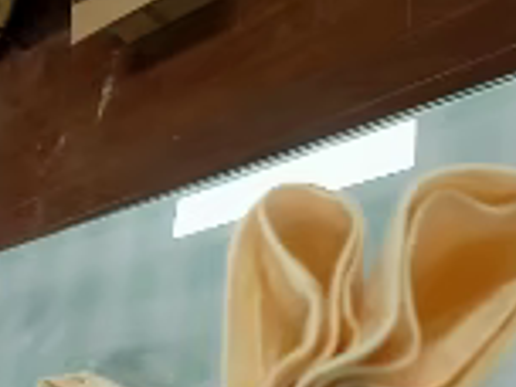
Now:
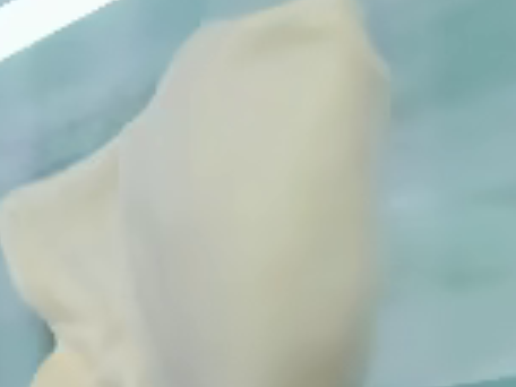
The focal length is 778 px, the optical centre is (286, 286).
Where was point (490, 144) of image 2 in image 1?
out of view
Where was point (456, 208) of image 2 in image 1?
out of view
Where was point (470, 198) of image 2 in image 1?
out of view
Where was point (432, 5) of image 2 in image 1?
out of view
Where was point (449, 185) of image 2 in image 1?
out of view
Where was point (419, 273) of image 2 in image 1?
out of view
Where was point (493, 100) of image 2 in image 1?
out of view
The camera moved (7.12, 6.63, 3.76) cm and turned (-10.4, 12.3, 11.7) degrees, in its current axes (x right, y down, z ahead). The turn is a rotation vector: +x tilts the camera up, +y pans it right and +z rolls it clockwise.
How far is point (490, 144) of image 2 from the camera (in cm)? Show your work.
Match in image 1: out of view, so can't triangulate
Depth by eye ≈ 32.2 cm
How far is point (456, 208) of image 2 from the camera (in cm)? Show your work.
Match in image 1: out of view, so can't triangulate
Depth by eye ≈ 33.1 cm
